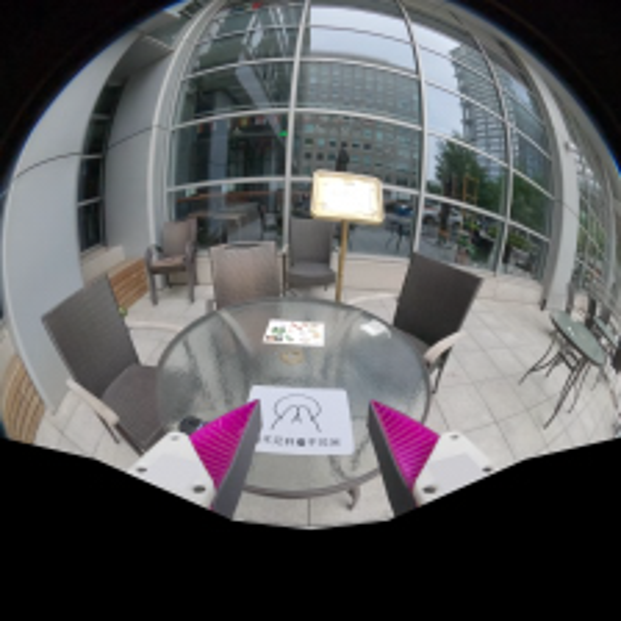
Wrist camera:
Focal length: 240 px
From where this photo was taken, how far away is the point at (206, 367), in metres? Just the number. 0.710
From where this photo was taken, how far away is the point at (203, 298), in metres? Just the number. 2.861
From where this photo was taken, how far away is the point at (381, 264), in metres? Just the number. 3.216
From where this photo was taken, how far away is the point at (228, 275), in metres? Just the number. 1.644
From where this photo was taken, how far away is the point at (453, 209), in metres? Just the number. 2.927
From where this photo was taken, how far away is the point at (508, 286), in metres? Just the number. 3.230
